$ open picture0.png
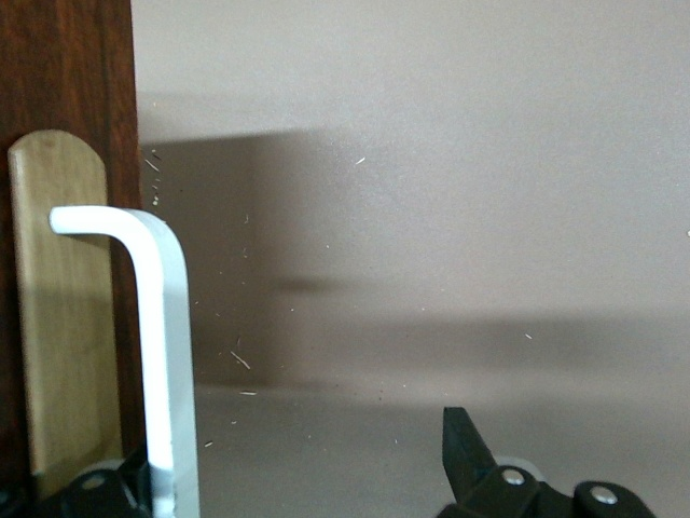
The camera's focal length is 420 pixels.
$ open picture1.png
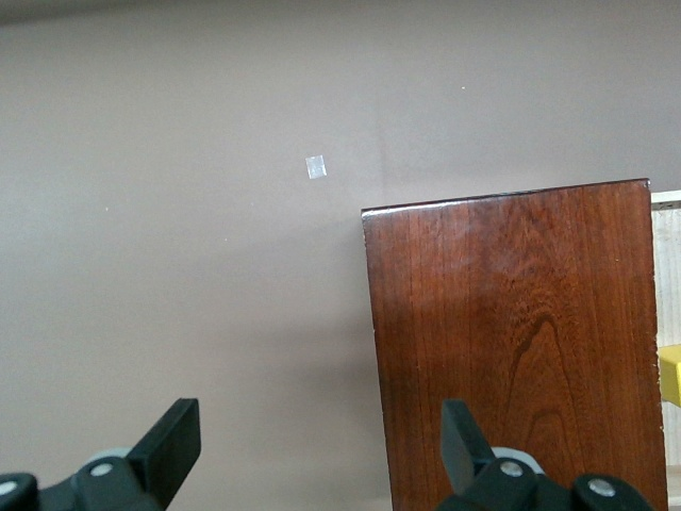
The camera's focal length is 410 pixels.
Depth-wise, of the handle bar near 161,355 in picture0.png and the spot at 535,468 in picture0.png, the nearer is the handle bar near 161,355 in picture0.png.
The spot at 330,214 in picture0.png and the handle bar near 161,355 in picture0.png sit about 16.7 cm from each other.
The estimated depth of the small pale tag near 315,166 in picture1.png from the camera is 58.1 cm.
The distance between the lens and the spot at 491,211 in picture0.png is 24.2 cm.
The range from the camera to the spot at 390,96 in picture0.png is 24.7 cm.
